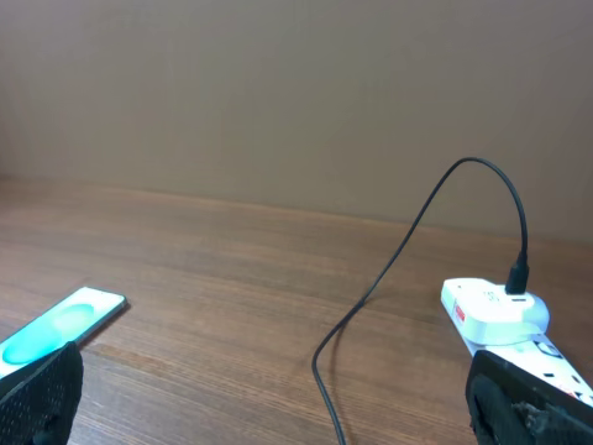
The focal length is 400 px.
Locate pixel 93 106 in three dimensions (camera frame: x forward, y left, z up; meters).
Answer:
(0.720, 0.377, 0.214)

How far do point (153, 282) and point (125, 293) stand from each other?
0.035 m

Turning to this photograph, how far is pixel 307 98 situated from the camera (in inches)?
23.21

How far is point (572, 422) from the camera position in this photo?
65 millimetres

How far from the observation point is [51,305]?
0.426 m

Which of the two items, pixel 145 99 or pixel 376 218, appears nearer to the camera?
pixel 376 218

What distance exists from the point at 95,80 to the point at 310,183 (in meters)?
0.430

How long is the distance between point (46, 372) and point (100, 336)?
0.346m

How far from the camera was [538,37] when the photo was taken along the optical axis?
18.73 inches

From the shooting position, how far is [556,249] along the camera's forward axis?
54.0 cm

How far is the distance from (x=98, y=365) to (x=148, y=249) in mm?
220

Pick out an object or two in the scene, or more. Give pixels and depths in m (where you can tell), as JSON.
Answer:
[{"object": "cable", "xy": [363, 300]}, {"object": "white socket", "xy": [508, 314], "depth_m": 0.328}]

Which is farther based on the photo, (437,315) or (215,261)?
(215,261)

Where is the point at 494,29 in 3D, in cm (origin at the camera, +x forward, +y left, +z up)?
(48.5, -23.5, 23.0)

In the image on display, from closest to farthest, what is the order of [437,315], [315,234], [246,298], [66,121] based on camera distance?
1. [437,315]
2. [246,298]
3. [315,234]
4. [66,121]

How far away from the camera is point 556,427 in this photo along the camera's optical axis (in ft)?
0.223

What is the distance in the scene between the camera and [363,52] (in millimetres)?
541

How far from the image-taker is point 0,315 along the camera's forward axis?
0.409 m
